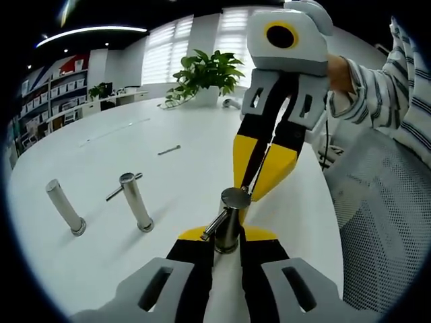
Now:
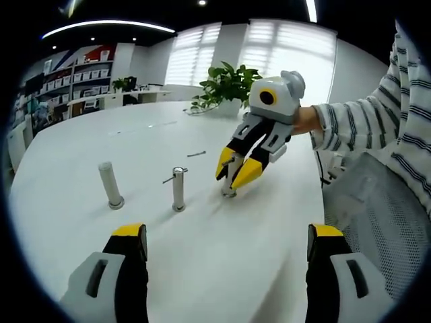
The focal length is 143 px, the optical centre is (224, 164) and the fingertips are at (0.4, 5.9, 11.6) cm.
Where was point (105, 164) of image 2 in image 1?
[51, 183]
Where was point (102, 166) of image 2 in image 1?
[49, 186]
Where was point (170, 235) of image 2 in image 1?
[137, 266]
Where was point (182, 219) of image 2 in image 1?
[151, 242]
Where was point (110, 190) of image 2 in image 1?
[65, 213]
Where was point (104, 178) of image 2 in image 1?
[54, 200]
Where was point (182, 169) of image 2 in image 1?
[132, 176]
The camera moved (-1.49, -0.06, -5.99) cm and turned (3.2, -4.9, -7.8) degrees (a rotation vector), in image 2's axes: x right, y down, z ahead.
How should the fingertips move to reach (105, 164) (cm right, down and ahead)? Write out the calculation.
In image 1: (51, 183)
Lens distortion: too large to triangulate
Depth by eye ≈ 12.8 cm
Right of the camera ≈ -14.4 cm
Down from the camera ≈ 0.0 cm
From the fingertips = (right, down, depth) − fingertips = (-14.4, 0.0, 12.8) − (0.4, 5.9, 11.6) = (-14.8, -5.9, 1.2) cm
Is that point where the fingertips would close? no
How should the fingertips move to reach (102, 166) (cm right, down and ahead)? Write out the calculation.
In image 1: (49, 186)
Lens distortion: too large to triangulate
Depth by eye ≈ 12.3 cm
Right of the camera ≈ -14.4 cm
Down from the camera ≈ 0.2 cm
From the fingertips = (right, down, depth) − fingertips = (-14.4, 0.2, 12.3) − (0.4, 5.9, 11.6) = (-14.8, -5.7, 0.7) cm
Is that point where the fingertips would close? no
